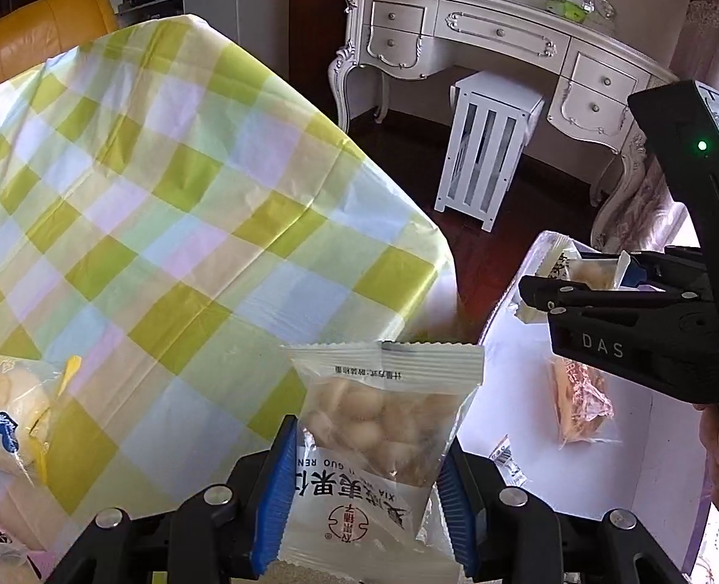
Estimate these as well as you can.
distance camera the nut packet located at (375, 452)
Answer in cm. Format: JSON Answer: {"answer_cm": 9.8}
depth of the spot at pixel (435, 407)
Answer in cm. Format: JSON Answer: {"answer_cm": 10.1}
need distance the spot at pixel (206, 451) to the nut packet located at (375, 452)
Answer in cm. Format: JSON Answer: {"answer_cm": 12.2}
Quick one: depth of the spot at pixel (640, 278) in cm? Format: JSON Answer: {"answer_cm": 16.9}
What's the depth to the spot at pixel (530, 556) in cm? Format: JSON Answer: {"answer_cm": 5.0}
